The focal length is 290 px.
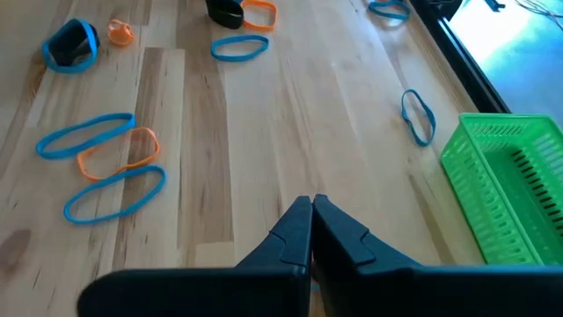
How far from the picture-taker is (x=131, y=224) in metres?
0.22

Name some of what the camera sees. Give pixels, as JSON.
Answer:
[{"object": "blue band", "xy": [419, 114]}]

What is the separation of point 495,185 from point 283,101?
0.21 meters

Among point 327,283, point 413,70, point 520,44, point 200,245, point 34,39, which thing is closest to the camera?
point 327,283

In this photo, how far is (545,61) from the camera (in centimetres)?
211.3

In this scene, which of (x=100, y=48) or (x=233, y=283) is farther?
(x=100, y=48)

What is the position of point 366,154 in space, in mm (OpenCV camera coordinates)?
(82, -4, 297)

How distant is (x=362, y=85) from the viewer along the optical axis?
35.2cm

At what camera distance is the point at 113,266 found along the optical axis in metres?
0.20

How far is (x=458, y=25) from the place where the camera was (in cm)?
218.1

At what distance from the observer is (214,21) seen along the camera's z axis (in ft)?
1.20

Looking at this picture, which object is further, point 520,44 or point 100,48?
point 520,44

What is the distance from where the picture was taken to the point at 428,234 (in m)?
0.26

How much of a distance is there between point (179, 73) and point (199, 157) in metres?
0.11

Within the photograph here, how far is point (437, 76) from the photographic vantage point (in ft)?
1.28

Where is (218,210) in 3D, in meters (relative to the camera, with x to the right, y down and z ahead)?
(-0.057, 0.044, 0.239)

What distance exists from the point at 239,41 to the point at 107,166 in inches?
8.32

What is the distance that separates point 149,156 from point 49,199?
0.08 meters
